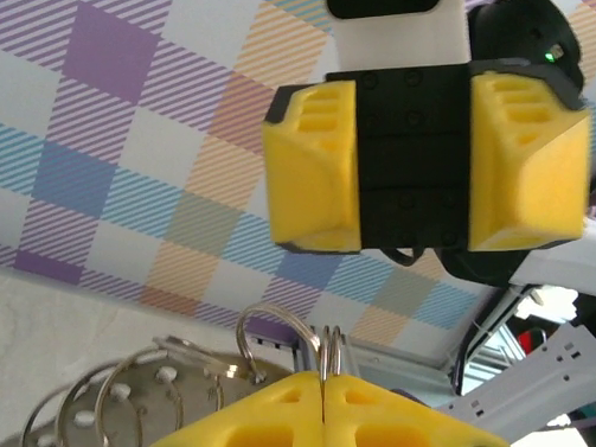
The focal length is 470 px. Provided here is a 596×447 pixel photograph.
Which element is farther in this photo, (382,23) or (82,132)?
(82,132)

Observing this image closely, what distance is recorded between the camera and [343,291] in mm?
759

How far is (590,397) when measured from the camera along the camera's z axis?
38.7 centimetres

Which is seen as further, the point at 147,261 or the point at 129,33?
the point at 147,261

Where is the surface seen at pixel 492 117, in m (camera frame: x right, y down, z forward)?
(0.051, -0.028, 0.120)

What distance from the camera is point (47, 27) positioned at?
0.52m

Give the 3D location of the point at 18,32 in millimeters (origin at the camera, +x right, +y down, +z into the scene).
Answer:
(-306, -210, 521)

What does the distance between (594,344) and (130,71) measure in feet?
1.83

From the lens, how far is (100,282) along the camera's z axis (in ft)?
2.30

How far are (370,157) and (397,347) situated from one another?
0.73 m

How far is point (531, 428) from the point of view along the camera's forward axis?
41.2 centimetres

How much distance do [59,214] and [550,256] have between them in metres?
0.60

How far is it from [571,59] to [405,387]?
65.0 cm

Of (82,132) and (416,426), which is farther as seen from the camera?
(82,132)

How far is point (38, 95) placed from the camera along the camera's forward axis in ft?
1.83

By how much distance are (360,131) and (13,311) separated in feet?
1.79

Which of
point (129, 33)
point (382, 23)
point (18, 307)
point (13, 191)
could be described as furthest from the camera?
point (13, 191)

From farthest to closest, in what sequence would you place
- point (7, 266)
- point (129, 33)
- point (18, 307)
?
point (7, 266)
point (18, 307)
point (129, 33)

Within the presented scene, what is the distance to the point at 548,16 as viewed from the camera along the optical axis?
0.729ft

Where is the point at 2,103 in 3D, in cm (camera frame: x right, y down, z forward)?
(-34.6, -14.1, 55.9)

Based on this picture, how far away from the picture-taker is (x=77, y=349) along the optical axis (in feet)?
1.82

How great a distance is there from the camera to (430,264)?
0.75 m

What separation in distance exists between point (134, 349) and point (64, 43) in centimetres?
36.9
